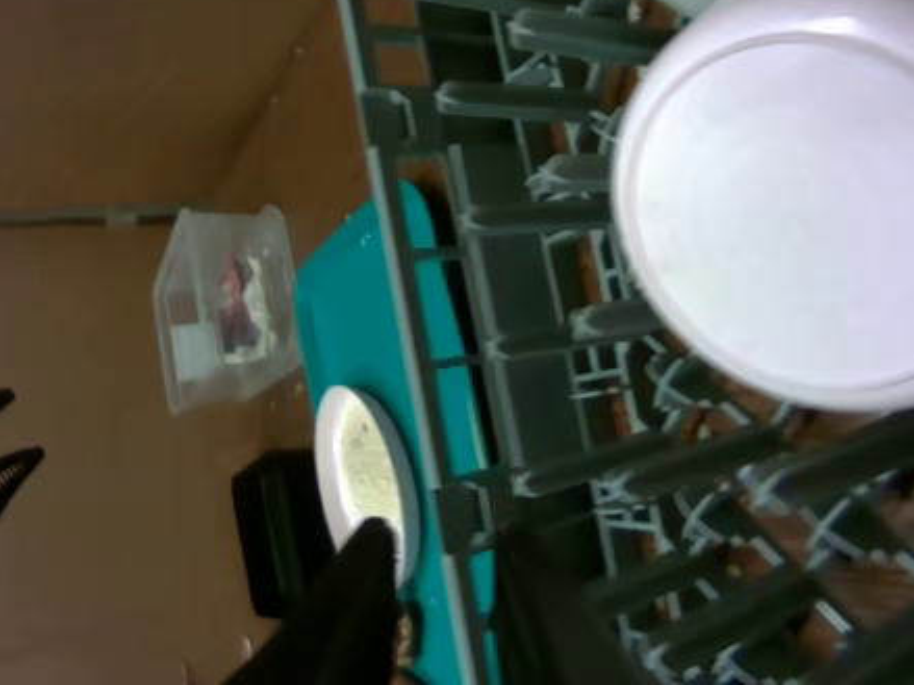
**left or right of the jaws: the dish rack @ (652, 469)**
right

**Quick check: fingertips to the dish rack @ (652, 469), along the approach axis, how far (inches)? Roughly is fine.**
4 inches

